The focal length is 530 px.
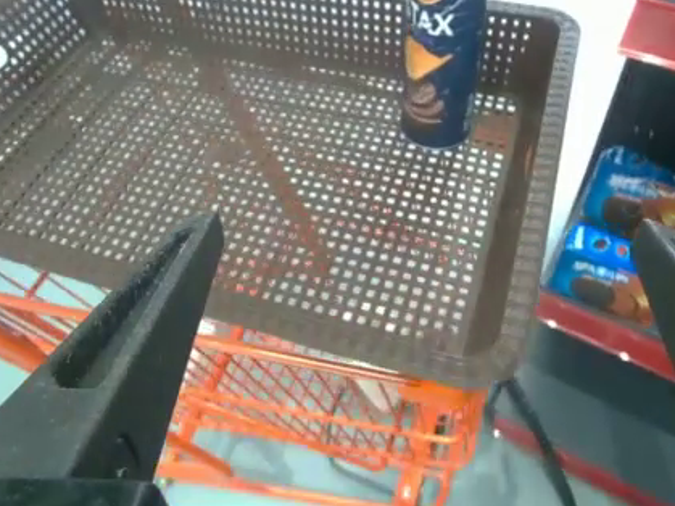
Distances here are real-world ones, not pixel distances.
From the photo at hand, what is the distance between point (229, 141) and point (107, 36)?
231 mm

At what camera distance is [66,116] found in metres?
0.537

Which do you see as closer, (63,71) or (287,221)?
(287,221)

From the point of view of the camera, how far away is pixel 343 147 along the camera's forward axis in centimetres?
47.8

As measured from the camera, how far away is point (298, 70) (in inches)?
21.42

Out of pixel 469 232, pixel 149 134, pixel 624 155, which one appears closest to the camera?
pixel 469 232

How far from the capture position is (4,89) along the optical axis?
20.75 inches

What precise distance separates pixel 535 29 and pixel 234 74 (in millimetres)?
296

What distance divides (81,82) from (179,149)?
155 millimetres

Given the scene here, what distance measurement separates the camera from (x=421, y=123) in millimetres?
436

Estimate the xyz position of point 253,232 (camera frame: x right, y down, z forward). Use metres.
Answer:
(-0.067, -0.016, 0.437)

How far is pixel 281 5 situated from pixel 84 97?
0.714 ft

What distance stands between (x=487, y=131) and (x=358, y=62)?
0.153m

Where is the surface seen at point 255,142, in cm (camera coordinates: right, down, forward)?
(-7.4, -10.1, 49.3)

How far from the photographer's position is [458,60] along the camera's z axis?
37.8 centimetres

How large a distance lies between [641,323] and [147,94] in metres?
0.625

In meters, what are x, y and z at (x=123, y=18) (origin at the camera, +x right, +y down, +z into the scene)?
(-0.230, -0.254, 0.594)

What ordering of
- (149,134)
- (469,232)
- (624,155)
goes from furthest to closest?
(624,155) > (149,134) > (469,232)

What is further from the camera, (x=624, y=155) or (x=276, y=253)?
(x=624, y=155)

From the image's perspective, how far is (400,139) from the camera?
47.5 cm

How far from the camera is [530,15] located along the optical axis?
0.439 metres

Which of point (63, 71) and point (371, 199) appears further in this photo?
point (63, 71)

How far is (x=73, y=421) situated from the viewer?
0.249 feet
